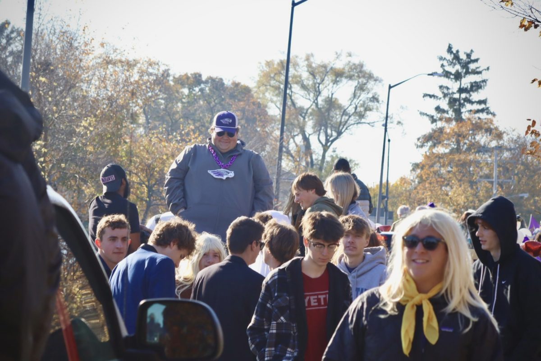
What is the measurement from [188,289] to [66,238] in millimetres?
4633

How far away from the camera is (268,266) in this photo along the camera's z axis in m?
7.14

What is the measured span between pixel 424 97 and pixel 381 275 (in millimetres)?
68032

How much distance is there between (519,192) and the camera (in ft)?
219

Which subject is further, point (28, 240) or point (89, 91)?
point (89, 91)

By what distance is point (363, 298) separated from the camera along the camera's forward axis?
12.2ft

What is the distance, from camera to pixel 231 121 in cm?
840

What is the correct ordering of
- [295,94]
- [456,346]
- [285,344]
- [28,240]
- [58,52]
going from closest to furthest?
[28,240]
[456,346]
[285,344]
[58,52]
[295,94]

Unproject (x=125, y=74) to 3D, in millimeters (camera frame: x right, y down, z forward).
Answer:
(-5536, -4055, 29062)

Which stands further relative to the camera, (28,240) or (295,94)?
(295,94)

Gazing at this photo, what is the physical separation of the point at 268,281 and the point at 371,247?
6.15 ft

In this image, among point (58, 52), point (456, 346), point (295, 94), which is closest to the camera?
point (456, 346)

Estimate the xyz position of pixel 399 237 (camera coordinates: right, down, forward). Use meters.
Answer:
(0.64, 0.28, 3.78)

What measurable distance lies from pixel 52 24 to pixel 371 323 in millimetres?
19570

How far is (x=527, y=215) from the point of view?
73.6 meters

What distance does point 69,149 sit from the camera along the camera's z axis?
21.2 m

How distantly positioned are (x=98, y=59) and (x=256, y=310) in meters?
23.3

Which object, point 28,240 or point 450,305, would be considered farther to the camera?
point 450,305

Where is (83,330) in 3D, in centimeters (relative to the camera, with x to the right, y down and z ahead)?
(-55, 44, 224)

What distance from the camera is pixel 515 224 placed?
5.61 m

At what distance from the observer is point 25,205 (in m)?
1.23

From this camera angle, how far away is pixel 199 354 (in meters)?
2.38

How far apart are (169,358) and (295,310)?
2.72 m
